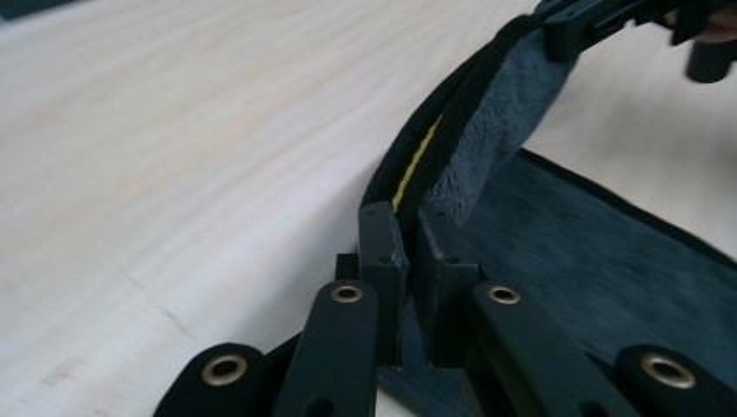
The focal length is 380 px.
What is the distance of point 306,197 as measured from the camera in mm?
227

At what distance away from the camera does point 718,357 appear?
0.632 feet

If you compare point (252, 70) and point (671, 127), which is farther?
point (671, 127)

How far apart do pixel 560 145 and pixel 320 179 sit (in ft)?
0.603

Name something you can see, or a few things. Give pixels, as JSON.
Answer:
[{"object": "thin yellow strip", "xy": [411, 167]}]

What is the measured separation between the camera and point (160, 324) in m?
0.176

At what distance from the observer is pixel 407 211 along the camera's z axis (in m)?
0.114

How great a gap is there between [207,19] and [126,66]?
83 millimetres

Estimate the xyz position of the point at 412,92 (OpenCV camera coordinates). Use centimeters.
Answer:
(3.5, -9.1, 29.6)

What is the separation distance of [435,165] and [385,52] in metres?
0.227

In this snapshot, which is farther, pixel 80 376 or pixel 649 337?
pixel 649 337

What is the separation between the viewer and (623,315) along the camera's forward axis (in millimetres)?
201

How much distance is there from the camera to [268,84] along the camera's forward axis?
0.923ft

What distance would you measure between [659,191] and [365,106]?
0.723 ft

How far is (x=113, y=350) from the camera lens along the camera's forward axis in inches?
6.59

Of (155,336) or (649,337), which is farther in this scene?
(649,337)

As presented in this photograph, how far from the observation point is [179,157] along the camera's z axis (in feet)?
0.764

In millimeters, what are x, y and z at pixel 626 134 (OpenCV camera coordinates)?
(208, -60, 301)
